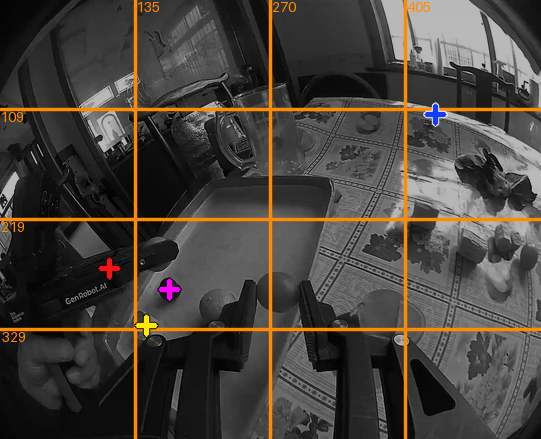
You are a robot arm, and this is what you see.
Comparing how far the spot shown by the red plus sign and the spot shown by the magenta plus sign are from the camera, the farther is the spot shown by the magenta plus sign.
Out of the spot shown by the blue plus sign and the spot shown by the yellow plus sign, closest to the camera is the spot shown by the yellow plus sign.
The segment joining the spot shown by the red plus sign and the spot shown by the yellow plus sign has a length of 10.6 cm.
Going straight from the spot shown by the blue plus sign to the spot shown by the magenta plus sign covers 54.7 cm.
